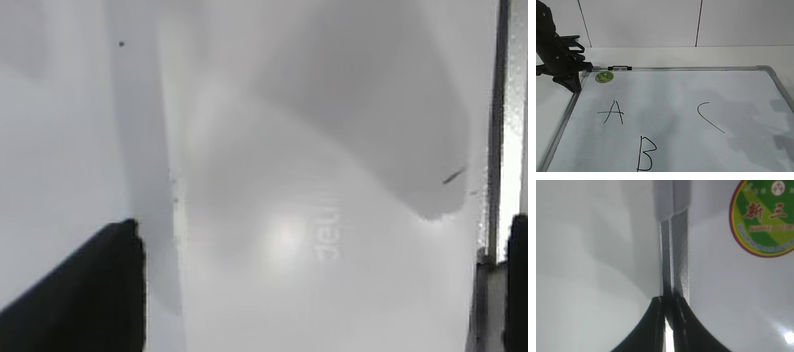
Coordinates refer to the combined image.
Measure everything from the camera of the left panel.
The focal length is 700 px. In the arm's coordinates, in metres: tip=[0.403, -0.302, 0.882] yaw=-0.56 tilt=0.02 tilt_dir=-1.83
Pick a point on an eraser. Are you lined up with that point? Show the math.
Eraser: pixel (326, 137)
Spot straight below the gripper: (318, 179)
Gap right in the image ≈ 0.002 m
Gap up in the image ≈ 0.010 m
Image right, in the arm's axes = (cos(yaw), sin(yaw)) = (cos(-0.56), sin(-0.56)) = (0.847, -0.531)
Image up, in the arm's axes = (-sin(yaw), cos(yaw)) = (0.531, 0.847)
Move = gap right · image right + gap up · image up = 0.002 · (0.847, -0.531) + 0.010 · (0.531, 0.847) = (0.007, 0.007) m
Target = tip + move = (0.403, -0.302) + (0.007, 0.007) = (0.410, -0.295) m
Distance to move = √(0.007² + 0.007²) = 0.010 m
Lined up (within 0.02 m)? 0.010 < 0.02, so yes
